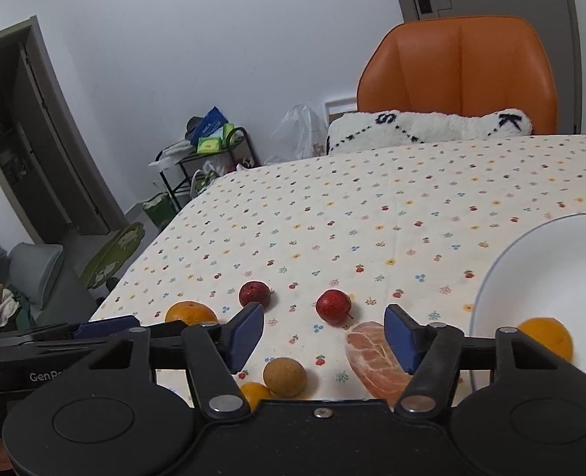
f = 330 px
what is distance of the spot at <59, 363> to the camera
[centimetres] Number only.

11.8

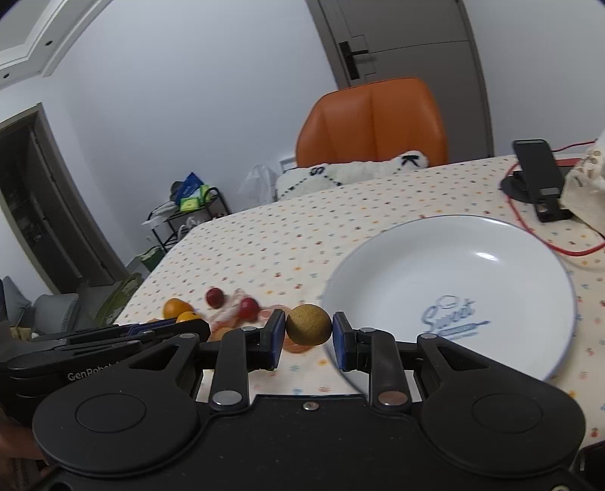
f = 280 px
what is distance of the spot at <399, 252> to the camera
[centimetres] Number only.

27.1

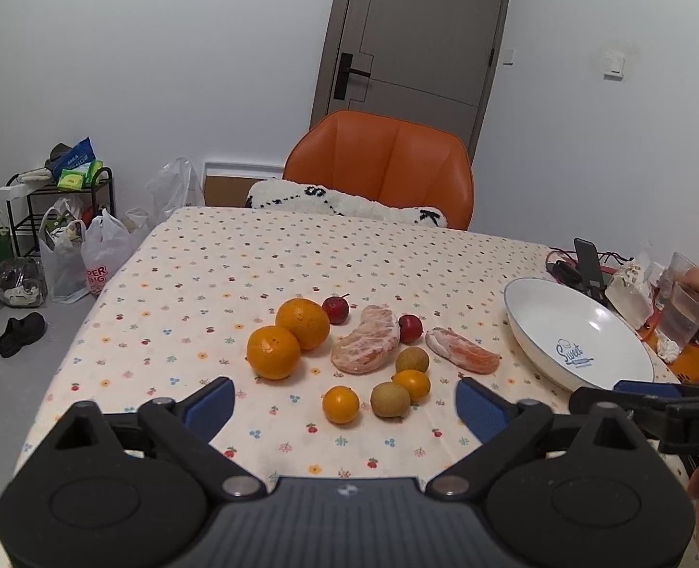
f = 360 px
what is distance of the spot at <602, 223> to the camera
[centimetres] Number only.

99.0

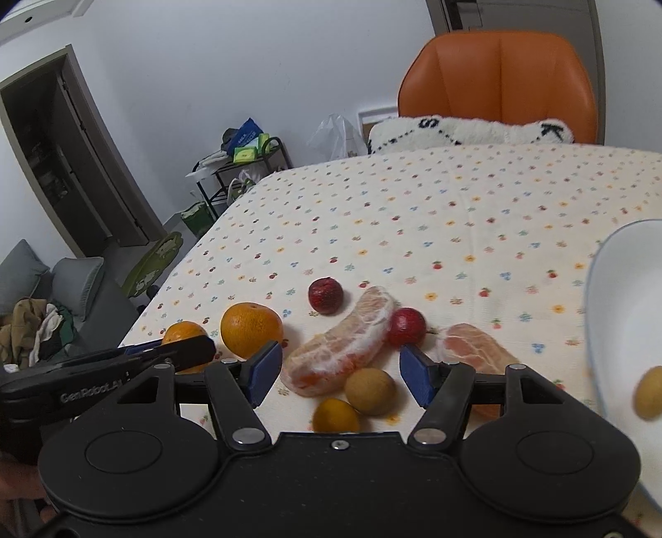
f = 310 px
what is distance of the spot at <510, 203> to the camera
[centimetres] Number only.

25.2

